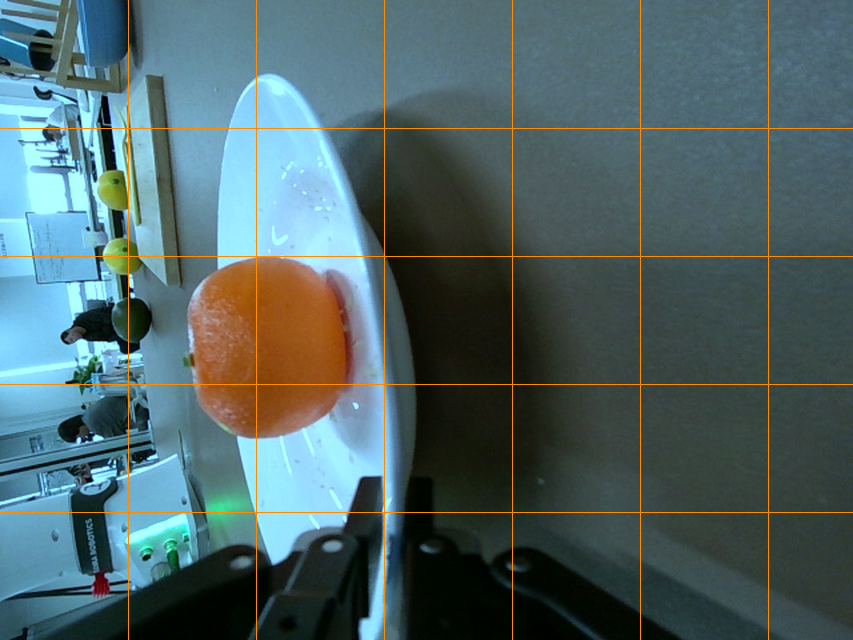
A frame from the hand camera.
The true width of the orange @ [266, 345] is 60 mm.
